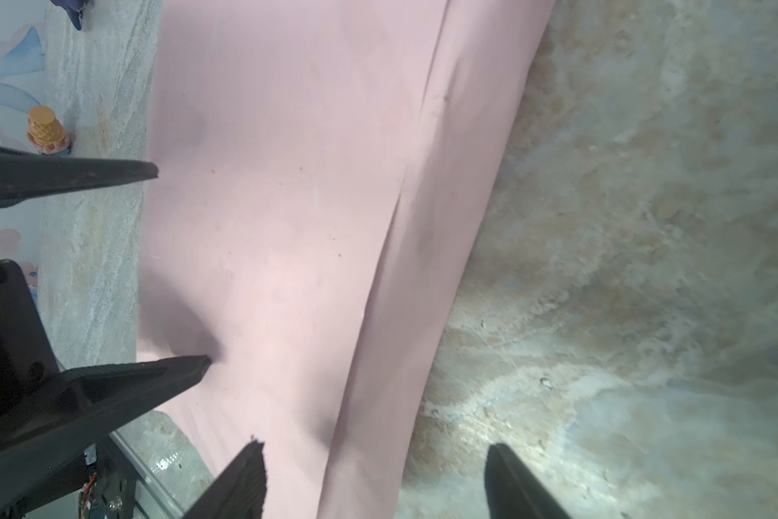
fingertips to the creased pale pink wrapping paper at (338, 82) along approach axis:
2.0 inches
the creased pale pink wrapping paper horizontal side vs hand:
left
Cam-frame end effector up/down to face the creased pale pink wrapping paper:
up
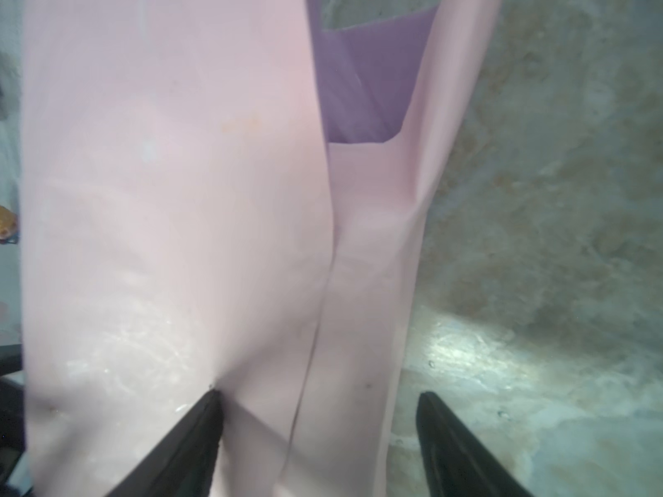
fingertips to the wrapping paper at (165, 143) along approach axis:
0.5 inches
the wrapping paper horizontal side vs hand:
left
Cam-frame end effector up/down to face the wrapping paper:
up
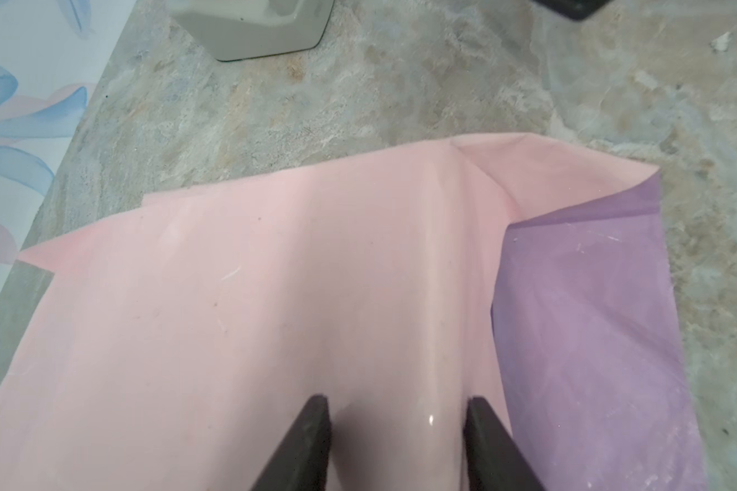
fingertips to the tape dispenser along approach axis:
8.2 inches
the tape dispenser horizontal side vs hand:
left
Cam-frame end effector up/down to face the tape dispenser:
up
